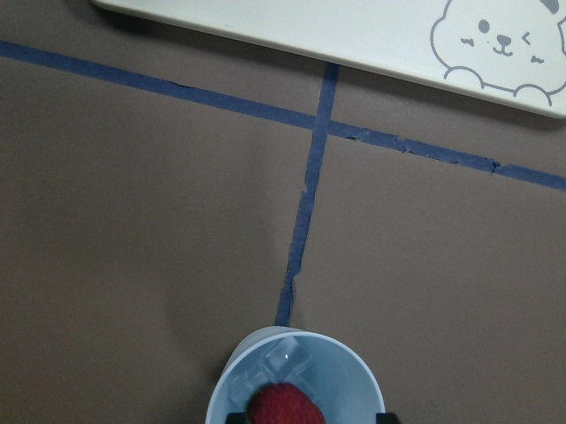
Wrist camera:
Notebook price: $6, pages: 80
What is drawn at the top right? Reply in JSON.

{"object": "cartoon animal face"}

Find the depth of the spot at 148,350. Give it in inches. Round it. Answer in a sentence.

It's about 10 inches away.

How far from the camera would you say the spot at 95,106 is? Give it in inches. Round it. Answer in a sentence.

The spot at 95,106 sits about 10 inches away.

Is the separation between the spot at 288,358 and the camera under 4 inches?

no

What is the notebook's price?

$6

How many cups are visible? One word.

One

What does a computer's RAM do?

Temporarily stores data in use

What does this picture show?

A brown surface marked with strips of blue tape, with a pale round container holding a dark red item and some clear pieces at the bottom, and part of a white board with a cartoon animal drawing at the top.

Depth estimate for the spot at 95,144, please. Give it in inches. Round it. Tell me briefly.

Approximately 10 inches.

